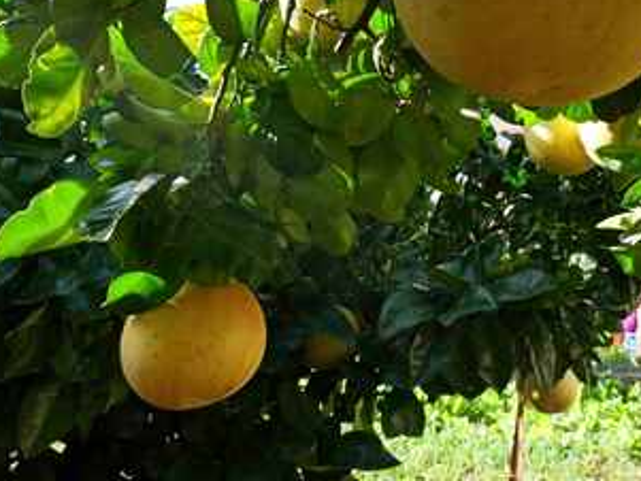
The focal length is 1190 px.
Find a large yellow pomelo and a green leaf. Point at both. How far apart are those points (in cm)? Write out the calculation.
Large yellow pomelo: pixel (194, 345), depth ≈ 116.2 cm
Green leaf: pixel (45, 220), depth ≈ 107.7 cm
Offset in the image plane ≈ 17.2 cm
Depth offset = 116.2 − 107.7 = 8.5 cm
Distance = √(offset in the image plane² + depth offset²) = √(17.2² + 8.5²) = 19.2 cm
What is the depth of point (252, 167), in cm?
108.9
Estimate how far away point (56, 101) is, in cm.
107.6
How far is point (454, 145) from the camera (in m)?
1.140
